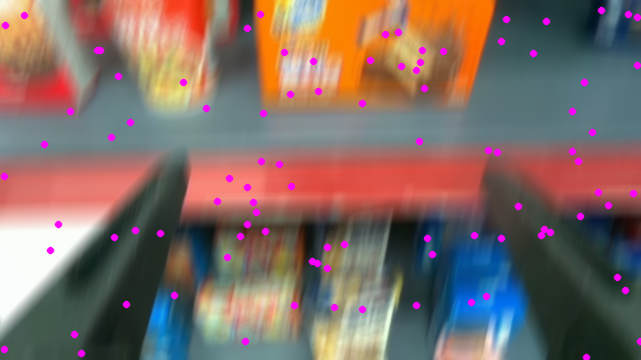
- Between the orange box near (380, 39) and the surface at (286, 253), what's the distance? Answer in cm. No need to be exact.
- 40 centimeters
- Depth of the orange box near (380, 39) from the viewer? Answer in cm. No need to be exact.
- 29 centimeters
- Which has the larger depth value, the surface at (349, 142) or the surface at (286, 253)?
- the surface at (286, 253)
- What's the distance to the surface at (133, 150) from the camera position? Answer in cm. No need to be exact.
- 27 centimeters
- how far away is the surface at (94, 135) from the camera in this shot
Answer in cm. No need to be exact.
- 29 centimeters
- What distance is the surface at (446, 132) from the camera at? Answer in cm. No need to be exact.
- 29 centimeters
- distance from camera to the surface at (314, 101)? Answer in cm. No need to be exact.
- 32 centimeters
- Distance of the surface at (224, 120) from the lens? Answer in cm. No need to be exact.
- 30 centimeters
